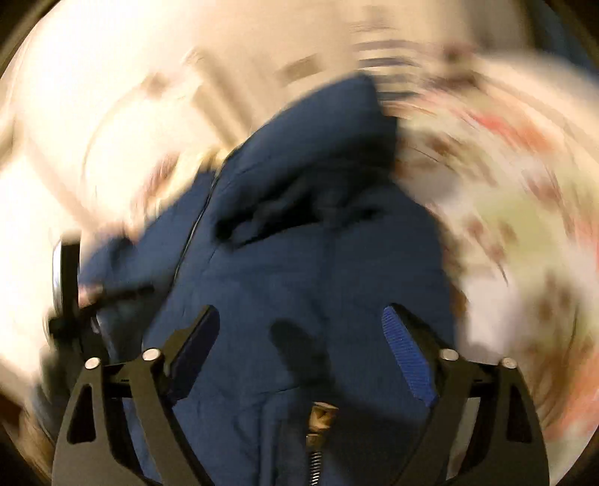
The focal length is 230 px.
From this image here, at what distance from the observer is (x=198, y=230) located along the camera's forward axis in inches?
10.96

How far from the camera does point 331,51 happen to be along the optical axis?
734 mm

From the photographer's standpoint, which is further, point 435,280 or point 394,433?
point 435,280

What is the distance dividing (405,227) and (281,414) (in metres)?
0.135

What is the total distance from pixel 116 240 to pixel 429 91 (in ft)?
2.302

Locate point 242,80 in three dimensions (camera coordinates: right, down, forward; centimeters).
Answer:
(-27.3, -77.3, 84.6)

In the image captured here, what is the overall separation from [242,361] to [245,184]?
141 mm

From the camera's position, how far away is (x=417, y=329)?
8.2 cm

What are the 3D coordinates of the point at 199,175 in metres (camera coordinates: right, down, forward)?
(-0.217, -0.153, 0.446)

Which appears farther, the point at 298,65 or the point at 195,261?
the point at 298,65

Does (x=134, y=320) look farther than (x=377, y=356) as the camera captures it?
Yes

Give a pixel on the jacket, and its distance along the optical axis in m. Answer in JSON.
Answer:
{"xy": [300, 262], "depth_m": 0.162}

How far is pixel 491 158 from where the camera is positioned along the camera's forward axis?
16.0 cm

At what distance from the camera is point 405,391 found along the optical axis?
0.086m

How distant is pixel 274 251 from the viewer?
181 mm

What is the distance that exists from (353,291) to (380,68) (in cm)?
75.6

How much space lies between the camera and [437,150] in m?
0.203

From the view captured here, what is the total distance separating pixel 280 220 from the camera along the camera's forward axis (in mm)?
189
